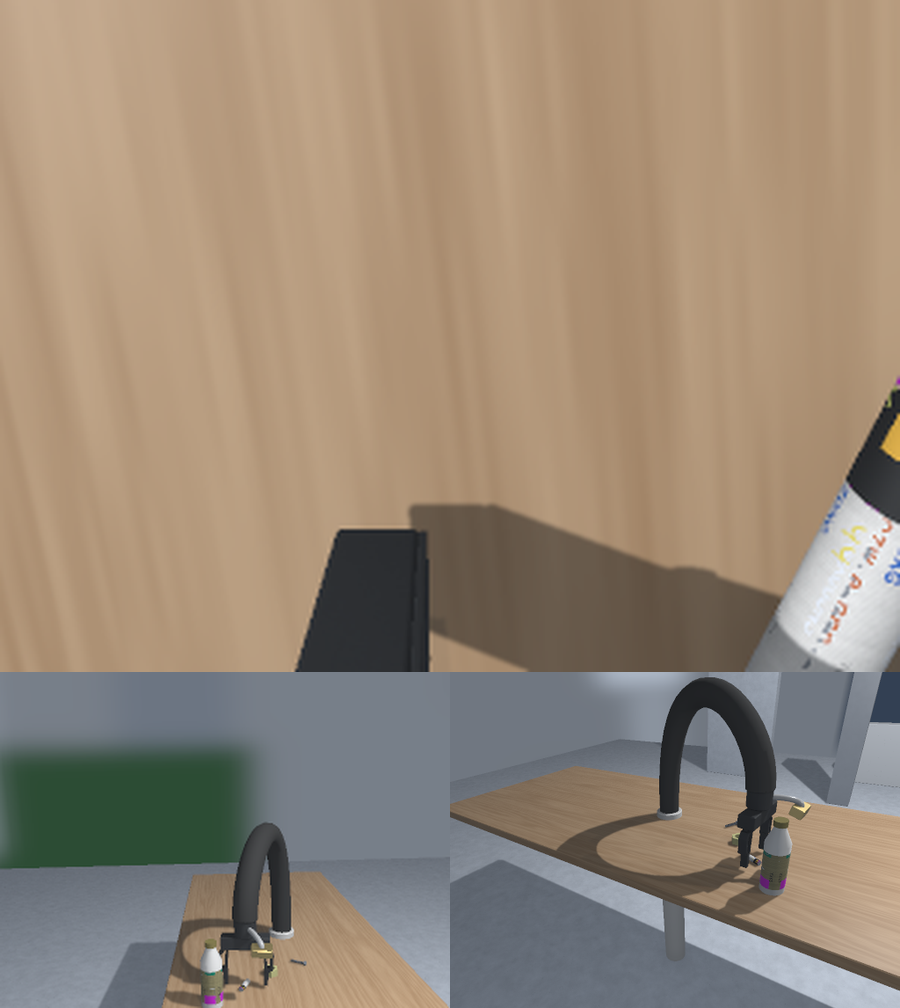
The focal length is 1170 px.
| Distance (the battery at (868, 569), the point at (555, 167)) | 6.0 centimeters |
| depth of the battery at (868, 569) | 13.9 centimeters |
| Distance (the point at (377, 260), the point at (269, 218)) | 1.4 centimeters |
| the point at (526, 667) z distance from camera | 16.1 centimeters |
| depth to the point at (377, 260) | 14.0 centimeters |
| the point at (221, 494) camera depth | 15.2 centimeters |
